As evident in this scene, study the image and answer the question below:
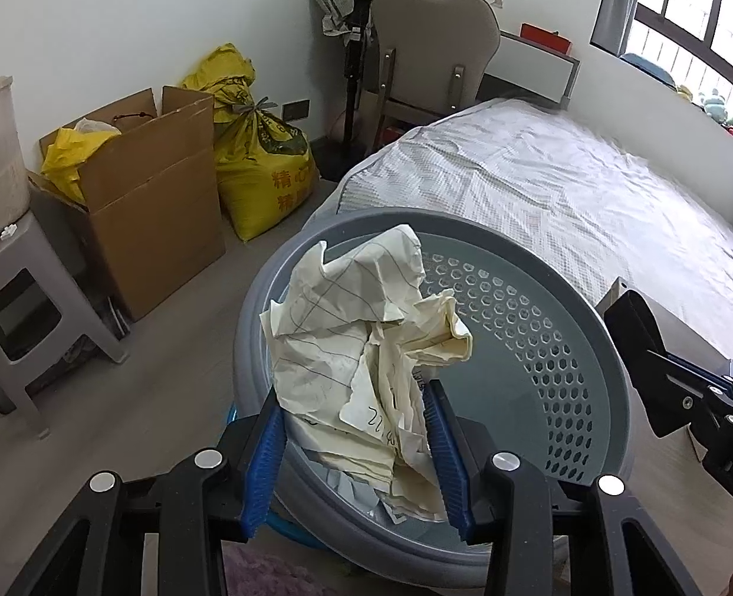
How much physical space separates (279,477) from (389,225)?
0.673 feet

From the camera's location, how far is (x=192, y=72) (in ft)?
2.97

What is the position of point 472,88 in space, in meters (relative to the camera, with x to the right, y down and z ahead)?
(0.365, -0.717, 1.059)

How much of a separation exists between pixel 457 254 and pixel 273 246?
39.59 inches

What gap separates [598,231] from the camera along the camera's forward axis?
57.8 cm

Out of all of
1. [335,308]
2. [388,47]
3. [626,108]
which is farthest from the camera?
[626,108]

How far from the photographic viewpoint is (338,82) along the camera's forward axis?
1535 mm

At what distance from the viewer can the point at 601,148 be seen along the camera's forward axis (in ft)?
3.41

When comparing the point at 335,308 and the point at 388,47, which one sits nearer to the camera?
the point at 335,308

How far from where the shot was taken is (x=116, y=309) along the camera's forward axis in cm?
83.9

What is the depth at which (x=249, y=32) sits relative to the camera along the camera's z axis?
38.89 inches

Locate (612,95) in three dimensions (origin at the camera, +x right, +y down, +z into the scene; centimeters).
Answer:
(116.0, -95.5, 121.4)

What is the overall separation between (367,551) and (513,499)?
0.272ft

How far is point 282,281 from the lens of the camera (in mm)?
207

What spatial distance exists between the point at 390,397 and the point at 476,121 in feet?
3.20

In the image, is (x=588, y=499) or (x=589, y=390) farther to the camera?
(x=589, y=390)

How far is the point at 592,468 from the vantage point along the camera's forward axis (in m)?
0.18
